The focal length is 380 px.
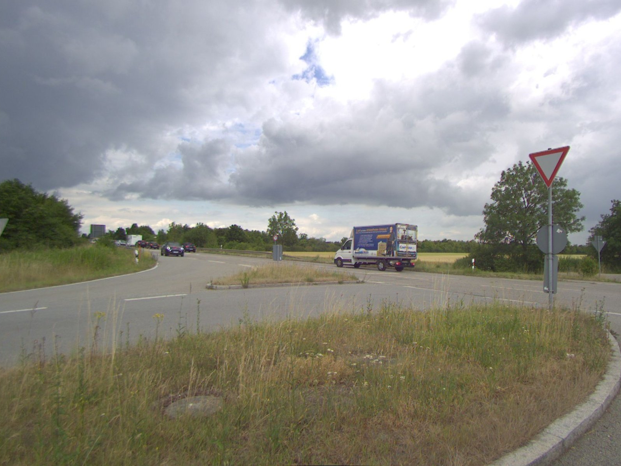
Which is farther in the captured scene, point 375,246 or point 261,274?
point 375,246

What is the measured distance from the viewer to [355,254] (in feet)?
91.7

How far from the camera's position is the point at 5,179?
31.2m

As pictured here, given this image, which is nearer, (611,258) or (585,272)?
(585,272)

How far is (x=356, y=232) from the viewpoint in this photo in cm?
2817

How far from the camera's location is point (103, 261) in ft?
69.3

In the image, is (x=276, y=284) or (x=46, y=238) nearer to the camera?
(x=276, y=284)

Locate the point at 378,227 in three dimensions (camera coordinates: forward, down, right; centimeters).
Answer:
(2616, -33, 472)

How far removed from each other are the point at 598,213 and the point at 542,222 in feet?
55.1

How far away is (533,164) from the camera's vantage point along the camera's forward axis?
304 inches

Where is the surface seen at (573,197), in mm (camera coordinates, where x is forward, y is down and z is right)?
(29419, -2730, 21077)

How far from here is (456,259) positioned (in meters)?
33.9

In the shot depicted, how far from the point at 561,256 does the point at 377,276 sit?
1228 inches

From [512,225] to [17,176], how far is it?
39.2m

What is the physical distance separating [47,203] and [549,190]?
42658mm

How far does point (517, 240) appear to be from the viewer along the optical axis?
104ft

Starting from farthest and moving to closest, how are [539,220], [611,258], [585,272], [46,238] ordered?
[611,258], [46,238], [539,220], [585,272]

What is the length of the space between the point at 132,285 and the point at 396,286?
840 cm

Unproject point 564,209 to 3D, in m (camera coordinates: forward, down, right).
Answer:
(27.62, -1.65, 19.06)

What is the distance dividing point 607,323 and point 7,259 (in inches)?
771

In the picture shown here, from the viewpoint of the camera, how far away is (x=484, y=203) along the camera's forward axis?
33050 mm

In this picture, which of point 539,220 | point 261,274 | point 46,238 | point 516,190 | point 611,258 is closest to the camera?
point 261,274

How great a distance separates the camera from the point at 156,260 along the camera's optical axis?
25900 millimetres
